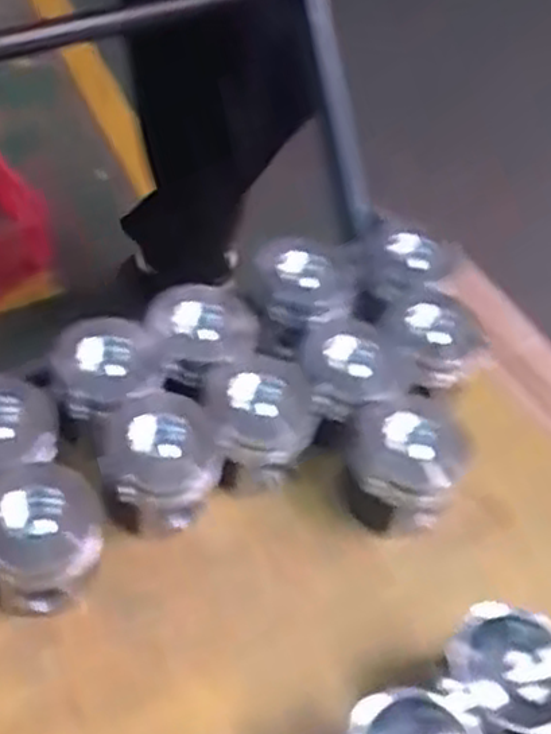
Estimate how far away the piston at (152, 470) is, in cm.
84.0
